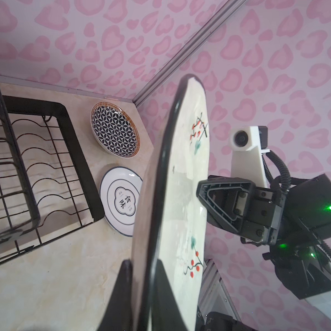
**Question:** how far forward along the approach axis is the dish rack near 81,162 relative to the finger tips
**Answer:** about 13.2 in

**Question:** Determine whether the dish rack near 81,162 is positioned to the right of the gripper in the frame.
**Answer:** no

